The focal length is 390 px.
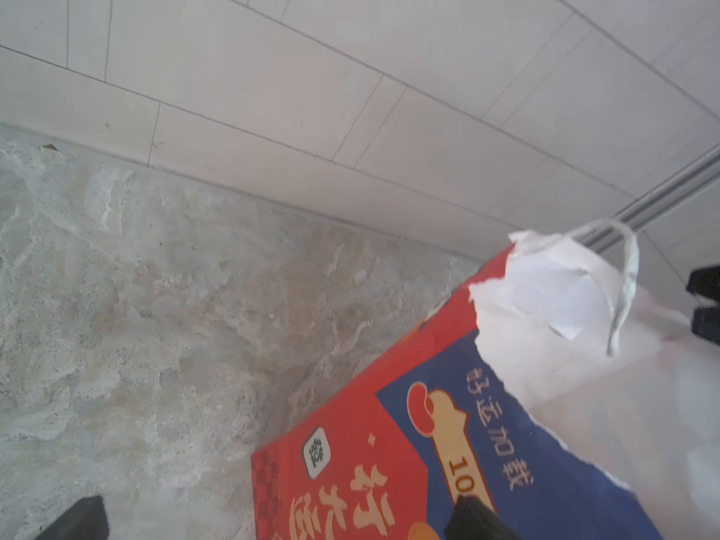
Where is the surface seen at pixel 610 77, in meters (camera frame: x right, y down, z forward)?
(0.312, -0.231, 0.598)

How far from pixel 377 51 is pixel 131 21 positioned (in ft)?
0.877

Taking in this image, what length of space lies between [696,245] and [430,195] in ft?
1.362

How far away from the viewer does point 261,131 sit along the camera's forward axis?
50.1 centimetres

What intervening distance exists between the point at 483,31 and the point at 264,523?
1.745 ft

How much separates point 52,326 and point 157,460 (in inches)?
5.62

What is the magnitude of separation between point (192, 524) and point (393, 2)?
0.505 meters

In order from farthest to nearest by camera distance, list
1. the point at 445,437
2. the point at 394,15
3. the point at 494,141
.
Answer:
1. the point at 494,141
2. the point at 394,15
3. the point at 445,437

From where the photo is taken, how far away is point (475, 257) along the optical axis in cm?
84.5

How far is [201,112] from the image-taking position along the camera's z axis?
17.94 inches

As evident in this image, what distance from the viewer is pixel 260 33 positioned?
1.364 feet

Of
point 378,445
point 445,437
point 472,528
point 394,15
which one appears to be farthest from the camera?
point 394,15

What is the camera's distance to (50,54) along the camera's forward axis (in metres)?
0.358

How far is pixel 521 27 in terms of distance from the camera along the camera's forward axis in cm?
50.8

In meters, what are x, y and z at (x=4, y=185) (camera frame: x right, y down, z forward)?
(-0.356, -0.082, 0.328)

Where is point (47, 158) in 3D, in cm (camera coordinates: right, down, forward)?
(-34.5, -11.7, 37.3)

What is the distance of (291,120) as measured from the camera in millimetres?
503

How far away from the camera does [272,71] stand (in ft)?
1.475

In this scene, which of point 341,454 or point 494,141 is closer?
point 341,454

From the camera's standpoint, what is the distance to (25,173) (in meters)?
0.348

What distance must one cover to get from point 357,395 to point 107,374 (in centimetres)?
22.0

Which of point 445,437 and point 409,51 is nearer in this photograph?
point 445,437

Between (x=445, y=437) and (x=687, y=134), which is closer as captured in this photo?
(x=445, y=437)
